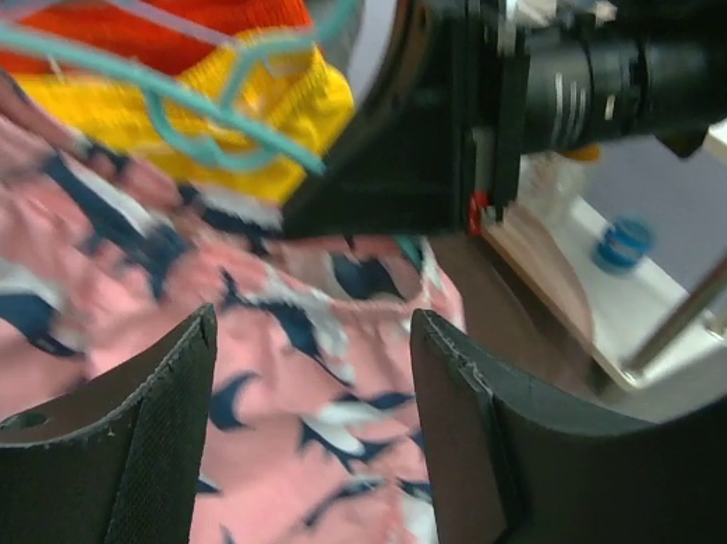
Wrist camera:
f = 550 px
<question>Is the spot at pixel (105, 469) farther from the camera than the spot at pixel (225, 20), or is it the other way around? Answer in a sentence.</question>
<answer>Depth comparison of the spot at pixel (105, 469) and the spot at pixel (225, 20): the farther is the spot at pixel (225, 20).</answer>
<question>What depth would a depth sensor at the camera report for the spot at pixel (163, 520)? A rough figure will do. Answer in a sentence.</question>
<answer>Along the camera's viewing axis, the spot at pixel (163, 520) is 10 centimetres out.</answer>
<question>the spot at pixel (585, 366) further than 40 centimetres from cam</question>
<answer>Yes.</answer>
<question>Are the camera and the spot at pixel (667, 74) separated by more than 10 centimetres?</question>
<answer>Yes.</answer>
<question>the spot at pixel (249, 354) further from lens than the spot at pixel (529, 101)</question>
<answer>Yes.</answer>
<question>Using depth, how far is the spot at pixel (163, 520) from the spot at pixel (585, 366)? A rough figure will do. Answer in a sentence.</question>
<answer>A straight line from the spot at pixel (163, 520) to the spot at pixel (585, 366) would be 65 centimetres long.</answer>
